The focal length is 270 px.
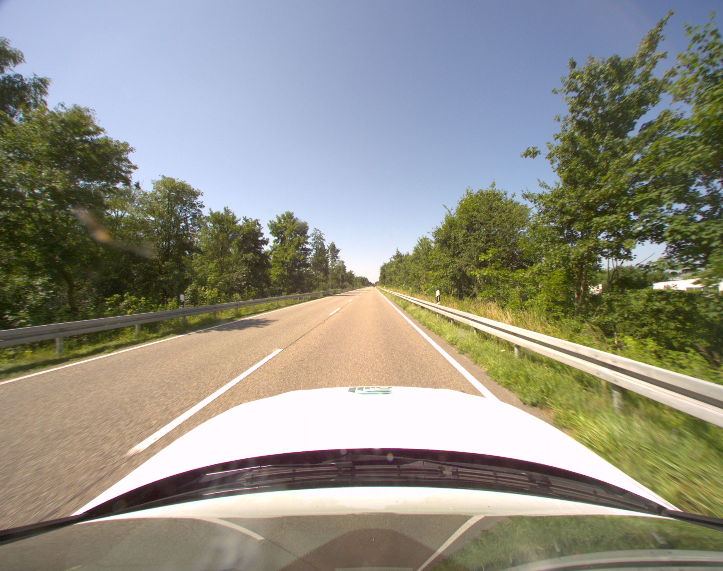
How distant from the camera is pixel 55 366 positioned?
5.37 meters

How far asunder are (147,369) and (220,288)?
55.4ft

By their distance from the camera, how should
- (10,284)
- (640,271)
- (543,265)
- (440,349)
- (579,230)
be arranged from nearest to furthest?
(440,349)
(640,271)
(579,230)
(543,265)
(10,284)

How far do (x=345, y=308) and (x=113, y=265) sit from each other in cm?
1158

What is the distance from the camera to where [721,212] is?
18.2 feet

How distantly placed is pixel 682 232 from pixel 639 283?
2160 millimetres

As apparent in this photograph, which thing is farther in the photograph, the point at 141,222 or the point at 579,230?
the point at 141,222

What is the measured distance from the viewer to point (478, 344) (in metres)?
5.74

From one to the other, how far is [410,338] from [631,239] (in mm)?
6450

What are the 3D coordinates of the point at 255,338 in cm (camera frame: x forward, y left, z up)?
(797, 326, -160)

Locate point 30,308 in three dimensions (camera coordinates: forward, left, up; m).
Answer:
(12.26, 15.22, -1.11)

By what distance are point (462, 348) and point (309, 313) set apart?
35.4 ft

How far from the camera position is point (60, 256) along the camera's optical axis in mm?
9176

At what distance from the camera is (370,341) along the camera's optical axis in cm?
744

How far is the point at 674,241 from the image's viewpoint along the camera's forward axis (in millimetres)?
6973

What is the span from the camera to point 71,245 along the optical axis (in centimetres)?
905

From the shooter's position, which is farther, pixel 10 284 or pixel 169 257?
pixel 169 257

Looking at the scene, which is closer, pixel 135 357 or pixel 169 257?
pixel 135 357

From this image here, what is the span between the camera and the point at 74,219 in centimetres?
948

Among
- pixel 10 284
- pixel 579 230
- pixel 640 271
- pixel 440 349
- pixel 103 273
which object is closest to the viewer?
pixel 440 349

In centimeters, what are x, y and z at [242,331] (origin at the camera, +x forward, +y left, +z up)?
(928, 427, -160)

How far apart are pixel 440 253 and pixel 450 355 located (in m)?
21.3

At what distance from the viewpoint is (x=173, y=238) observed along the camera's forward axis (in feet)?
121
